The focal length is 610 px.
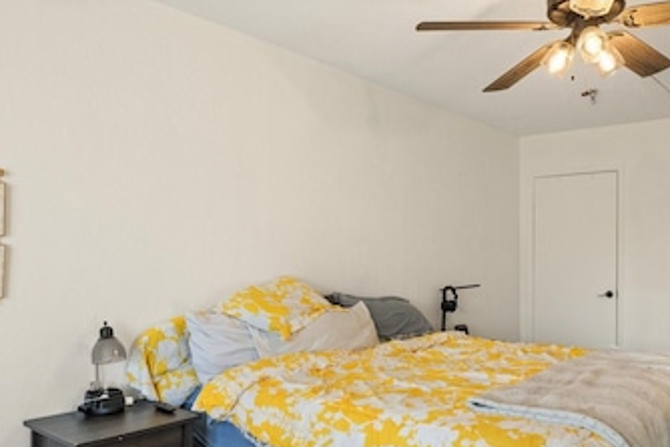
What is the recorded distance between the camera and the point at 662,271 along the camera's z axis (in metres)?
4.83

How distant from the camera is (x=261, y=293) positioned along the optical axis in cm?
320

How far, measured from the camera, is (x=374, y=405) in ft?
7.38

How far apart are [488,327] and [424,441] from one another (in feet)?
11.3

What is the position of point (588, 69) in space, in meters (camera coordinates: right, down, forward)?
(1.62, -0.98, 3.75)

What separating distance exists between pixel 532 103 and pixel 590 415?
3.13 meters

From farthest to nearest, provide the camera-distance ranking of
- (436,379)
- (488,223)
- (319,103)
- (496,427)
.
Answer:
(488,223) → (319,103) → (436,379) → (496,427)

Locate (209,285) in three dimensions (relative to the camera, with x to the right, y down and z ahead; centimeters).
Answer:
(-62, 33, 324)

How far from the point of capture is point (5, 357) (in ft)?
8.43

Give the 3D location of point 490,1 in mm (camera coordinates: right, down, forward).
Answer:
(722, -1012, 2774)

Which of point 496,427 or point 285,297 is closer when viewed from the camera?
point 496,427

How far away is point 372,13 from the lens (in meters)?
3.05

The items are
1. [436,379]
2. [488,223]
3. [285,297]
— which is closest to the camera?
[436,379]

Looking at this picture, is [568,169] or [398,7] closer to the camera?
[398,7]

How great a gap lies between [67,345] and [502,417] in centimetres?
184

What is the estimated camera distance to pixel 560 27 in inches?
94.9

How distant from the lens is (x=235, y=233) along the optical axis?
3379mm

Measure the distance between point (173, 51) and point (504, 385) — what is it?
2.24 meters

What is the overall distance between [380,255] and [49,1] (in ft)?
7.73

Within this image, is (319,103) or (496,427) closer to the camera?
(496,427)

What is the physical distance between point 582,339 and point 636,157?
66.8 inches

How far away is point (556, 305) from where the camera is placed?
5441 millimetres

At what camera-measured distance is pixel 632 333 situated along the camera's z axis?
4.96 meters
